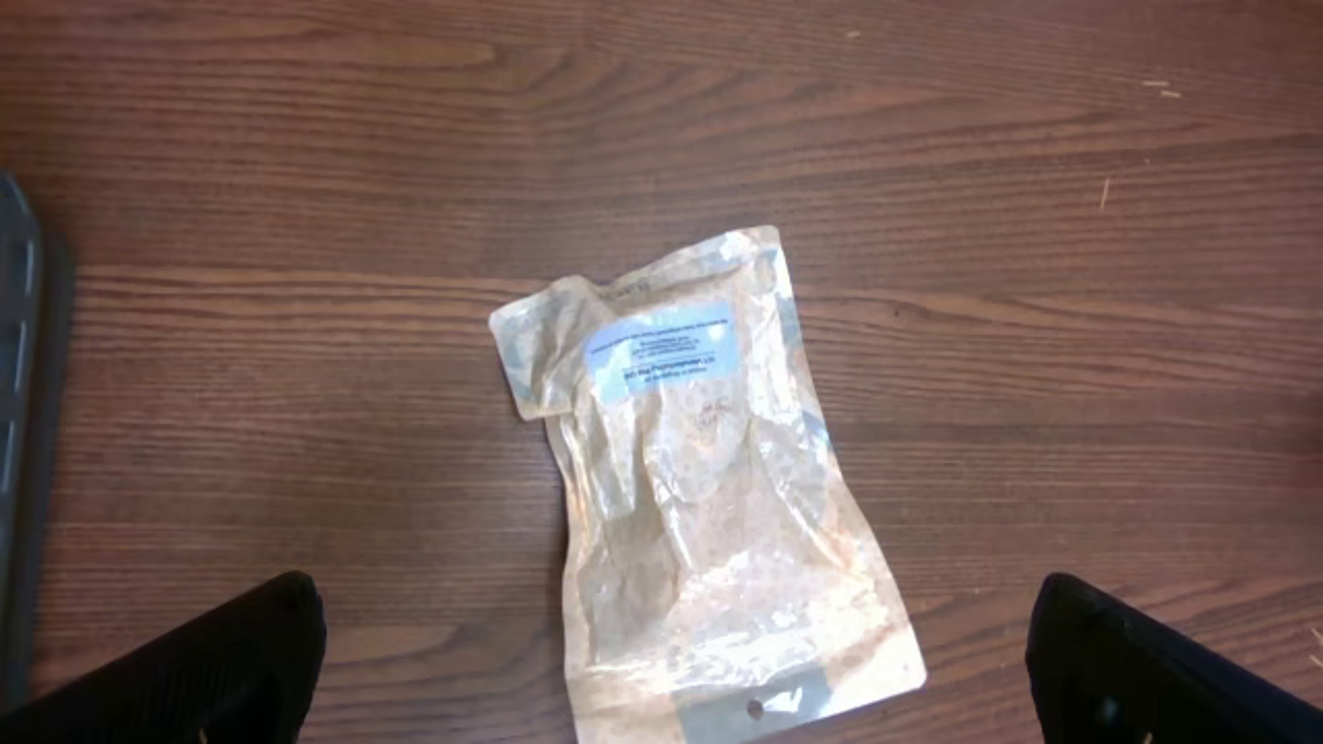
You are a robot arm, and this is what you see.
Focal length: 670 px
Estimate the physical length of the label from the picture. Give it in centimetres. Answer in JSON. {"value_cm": 7.3}
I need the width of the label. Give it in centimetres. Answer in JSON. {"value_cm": 3.2}
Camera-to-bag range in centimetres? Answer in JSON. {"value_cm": 29.7}
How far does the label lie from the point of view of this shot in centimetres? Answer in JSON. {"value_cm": 30.8}
